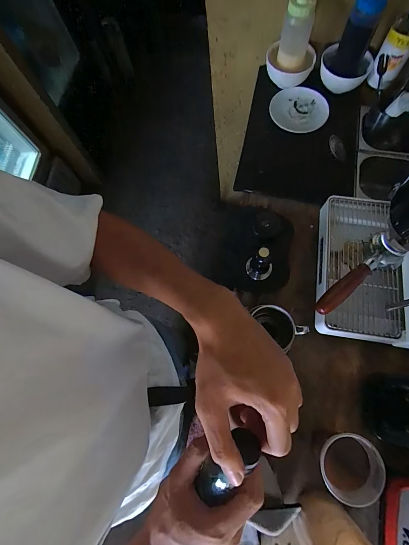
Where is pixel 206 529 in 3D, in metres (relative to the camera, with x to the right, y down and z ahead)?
(0.002, 0.219, 0.233)

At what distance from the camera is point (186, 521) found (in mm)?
241

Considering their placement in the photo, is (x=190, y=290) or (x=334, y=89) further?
(x=334, y=89)

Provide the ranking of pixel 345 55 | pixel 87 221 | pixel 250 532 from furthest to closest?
pixel 345 55
pixel 250 532
pixel 87 221

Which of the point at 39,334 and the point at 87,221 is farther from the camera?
the point at 87,221

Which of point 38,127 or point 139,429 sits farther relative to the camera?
point 38,127

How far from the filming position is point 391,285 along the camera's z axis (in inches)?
19.85

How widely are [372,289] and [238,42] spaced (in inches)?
31.84

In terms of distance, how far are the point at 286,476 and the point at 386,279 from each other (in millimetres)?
406

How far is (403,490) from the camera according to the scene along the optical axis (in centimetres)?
38.7

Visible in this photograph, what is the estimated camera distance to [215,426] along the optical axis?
0.212m

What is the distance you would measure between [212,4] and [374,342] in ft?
3.149

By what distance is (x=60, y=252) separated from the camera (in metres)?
0.268

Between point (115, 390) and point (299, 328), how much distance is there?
0.281 meters

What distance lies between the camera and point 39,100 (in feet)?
3.489

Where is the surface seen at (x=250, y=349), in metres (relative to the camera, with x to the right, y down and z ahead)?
(0.038, 0.063, 0.221)

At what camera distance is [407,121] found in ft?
2.262

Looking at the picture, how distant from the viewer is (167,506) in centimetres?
25.3

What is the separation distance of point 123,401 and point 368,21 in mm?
940

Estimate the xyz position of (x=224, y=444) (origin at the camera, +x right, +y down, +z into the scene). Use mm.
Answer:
(16, 132, 209)

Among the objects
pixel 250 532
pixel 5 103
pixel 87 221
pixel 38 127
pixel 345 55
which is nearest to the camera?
pixel 87 221

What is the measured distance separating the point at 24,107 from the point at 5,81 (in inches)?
3.60

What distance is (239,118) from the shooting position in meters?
1.036
